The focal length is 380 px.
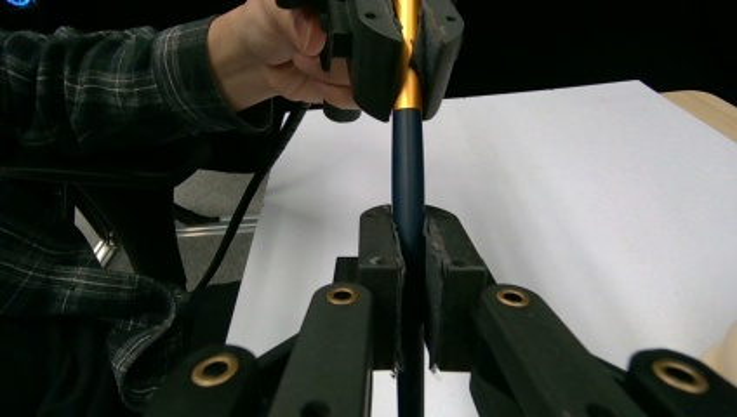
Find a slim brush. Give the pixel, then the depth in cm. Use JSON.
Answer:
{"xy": [405, 164], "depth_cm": 10.0}

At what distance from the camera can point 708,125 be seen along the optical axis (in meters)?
0.431

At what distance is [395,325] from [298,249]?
26.5 centimetres

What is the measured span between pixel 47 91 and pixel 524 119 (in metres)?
0.486

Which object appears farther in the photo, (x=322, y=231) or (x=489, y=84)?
(x=489, y=84)

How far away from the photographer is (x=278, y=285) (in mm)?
305

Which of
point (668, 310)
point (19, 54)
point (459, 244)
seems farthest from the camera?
point (19, 54)

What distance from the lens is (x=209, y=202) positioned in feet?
4.577

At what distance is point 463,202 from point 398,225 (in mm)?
278

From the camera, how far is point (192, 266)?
1161 mm

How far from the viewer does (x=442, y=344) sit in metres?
0.079

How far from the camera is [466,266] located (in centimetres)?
7.5

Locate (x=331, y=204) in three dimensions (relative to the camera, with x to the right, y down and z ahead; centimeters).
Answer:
(-3.7, -0.5, 37.7)

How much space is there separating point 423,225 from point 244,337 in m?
0.222

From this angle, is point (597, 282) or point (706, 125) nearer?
point (597, 282)

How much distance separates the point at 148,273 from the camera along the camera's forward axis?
1.639 ft

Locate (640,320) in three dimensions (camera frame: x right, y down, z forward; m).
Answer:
(0.184, 0.076, 0.254)

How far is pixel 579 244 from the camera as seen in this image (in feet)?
1.021
